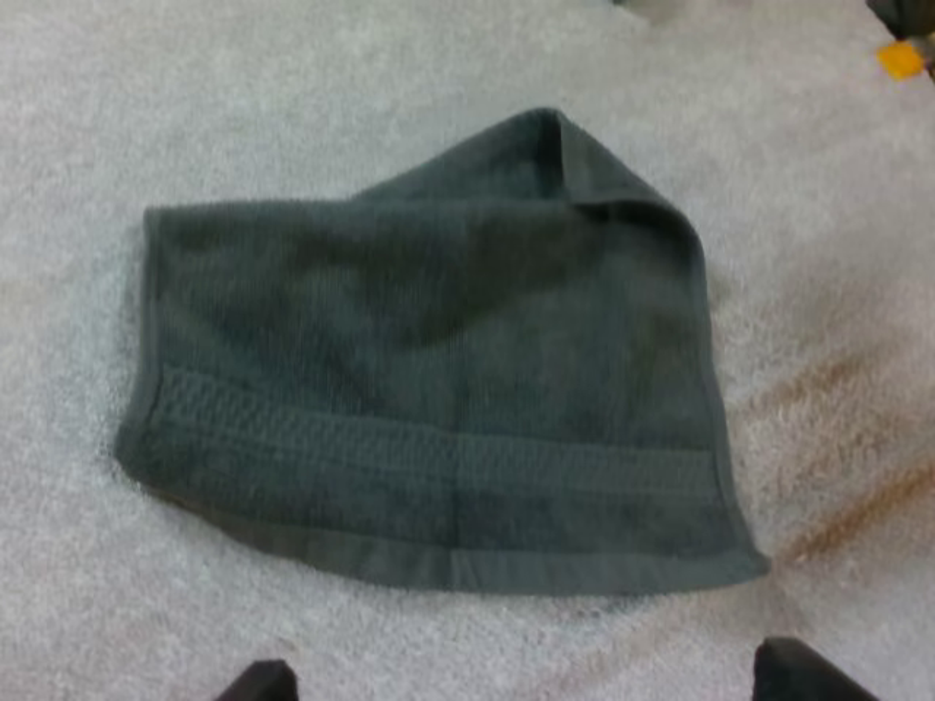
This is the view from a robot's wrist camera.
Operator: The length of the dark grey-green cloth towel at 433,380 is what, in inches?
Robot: 10.7 inches
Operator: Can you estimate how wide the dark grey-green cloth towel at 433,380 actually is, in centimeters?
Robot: 18.9 centimeters
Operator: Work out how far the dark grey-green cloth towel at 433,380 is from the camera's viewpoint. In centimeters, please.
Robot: 39.0 centimeters
